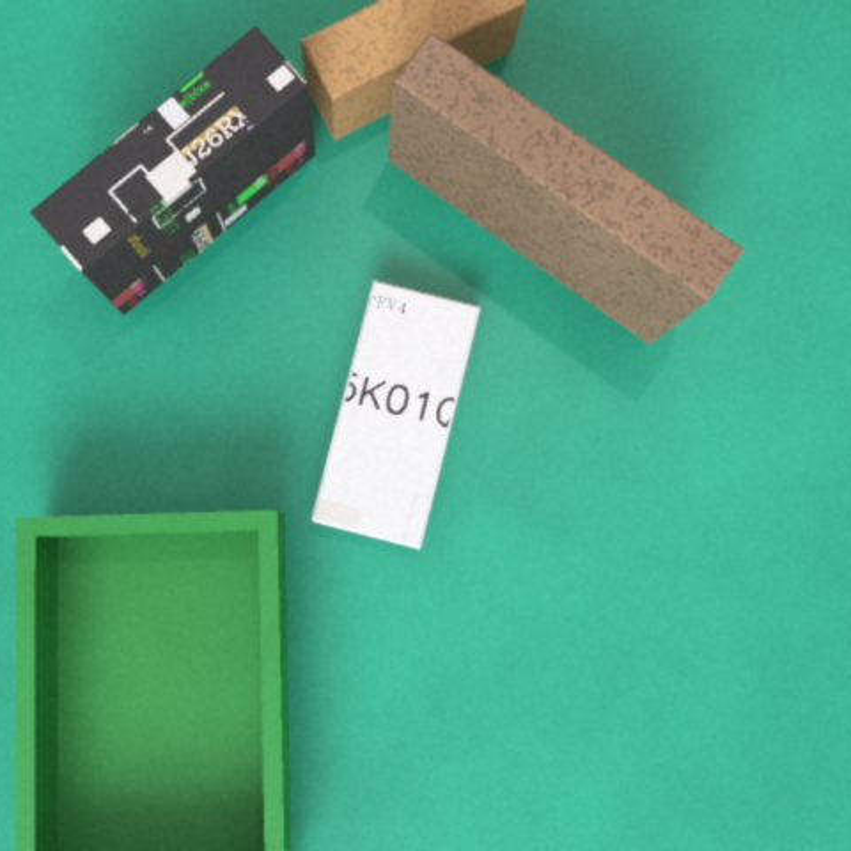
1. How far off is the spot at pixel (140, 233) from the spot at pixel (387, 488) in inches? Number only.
3.7
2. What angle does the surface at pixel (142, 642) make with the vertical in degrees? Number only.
90
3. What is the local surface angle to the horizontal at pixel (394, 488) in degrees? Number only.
0
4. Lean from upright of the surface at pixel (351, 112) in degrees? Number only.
0
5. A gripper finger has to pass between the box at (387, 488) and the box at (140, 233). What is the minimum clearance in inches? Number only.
1.6
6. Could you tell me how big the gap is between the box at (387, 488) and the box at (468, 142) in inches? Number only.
0.8
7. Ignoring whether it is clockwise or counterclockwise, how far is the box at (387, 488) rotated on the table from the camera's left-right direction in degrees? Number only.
76
